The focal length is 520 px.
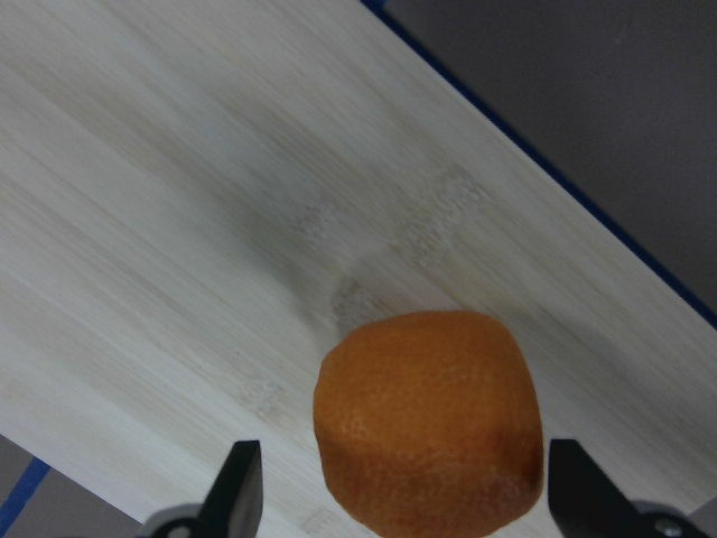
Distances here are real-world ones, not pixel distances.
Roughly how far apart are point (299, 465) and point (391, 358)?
101mm

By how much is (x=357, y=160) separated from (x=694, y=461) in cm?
18.2

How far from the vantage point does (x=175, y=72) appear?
0.167m

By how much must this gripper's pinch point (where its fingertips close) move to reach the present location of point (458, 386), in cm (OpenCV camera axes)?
(1.4, -2.6, -1.9)

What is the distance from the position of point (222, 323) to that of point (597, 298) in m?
0.140

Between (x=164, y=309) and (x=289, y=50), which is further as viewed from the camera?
(x=164, y=309)

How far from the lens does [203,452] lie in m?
0.225

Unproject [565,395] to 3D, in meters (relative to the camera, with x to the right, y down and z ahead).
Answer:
(0.079, 0.049, 0.202)

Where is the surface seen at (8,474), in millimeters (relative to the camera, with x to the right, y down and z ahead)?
(-169, 98, 245)

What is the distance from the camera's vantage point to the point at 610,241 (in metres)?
0.178

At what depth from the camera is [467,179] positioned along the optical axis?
0.173 m

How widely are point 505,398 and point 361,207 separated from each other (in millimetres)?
78

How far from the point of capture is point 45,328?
20.7cm

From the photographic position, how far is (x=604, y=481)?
121 millimetres

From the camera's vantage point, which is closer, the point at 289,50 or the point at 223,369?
the point at 289,50

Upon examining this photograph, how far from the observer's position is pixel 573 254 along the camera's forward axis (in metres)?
0.180

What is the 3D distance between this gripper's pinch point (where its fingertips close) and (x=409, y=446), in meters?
0.026

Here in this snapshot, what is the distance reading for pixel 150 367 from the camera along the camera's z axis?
210 millimetres

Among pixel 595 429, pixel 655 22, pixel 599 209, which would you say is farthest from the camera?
pixel 595 429

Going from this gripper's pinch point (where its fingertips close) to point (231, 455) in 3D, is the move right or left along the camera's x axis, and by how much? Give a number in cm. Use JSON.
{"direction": "left", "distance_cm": 4.7}

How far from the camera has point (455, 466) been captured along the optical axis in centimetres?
13.5

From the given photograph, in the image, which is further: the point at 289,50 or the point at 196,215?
the point at 196,215

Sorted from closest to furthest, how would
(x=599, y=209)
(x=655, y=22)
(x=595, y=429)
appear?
(x=655, y=22), (x=599, y=209), (x=595, y=429)

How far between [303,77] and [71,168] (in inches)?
3.49

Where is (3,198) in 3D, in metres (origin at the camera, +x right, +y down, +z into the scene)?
(-0.130, -0.025, 0.187)

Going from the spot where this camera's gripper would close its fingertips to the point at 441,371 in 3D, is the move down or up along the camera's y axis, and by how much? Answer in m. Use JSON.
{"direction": "up", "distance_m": 0.030}
